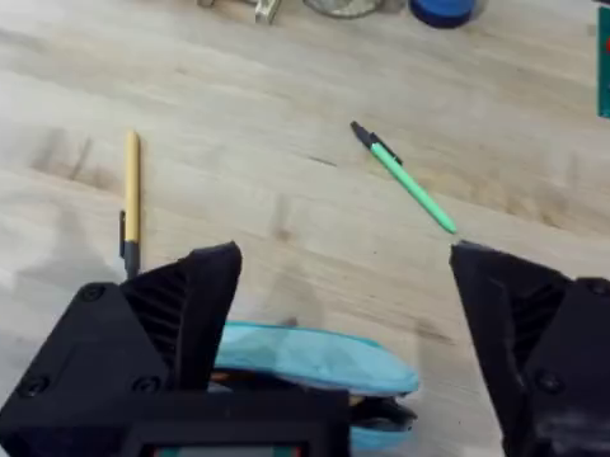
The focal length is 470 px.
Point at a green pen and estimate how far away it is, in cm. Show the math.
Location: (404, 180)
Edge pixels: (353, 122), (456, 231)
Size in the image = √((456 − 353)² + (231 − 122)²) = 150 px
True size ≈ 14.6 cm
Depth = focal length × true size ÷ size in the image = 470 × 14.6 ÷ 150 = 45.7 cm
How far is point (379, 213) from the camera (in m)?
0.43
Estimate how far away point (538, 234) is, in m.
0.44
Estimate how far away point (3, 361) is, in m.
0.36
